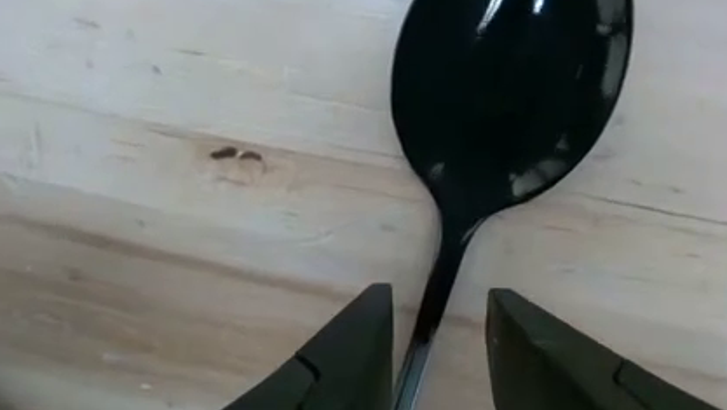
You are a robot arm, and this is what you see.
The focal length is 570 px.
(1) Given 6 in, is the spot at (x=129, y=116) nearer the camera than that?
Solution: yep
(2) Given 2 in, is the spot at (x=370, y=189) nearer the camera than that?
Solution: nope
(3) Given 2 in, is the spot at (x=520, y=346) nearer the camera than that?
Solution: nope
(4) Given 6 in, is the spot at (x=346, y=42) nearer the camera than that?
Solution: yep
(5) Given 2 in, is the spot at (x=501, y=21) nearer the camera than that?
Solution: nope
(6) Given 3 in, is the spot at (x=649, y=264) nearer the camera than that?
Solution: nope
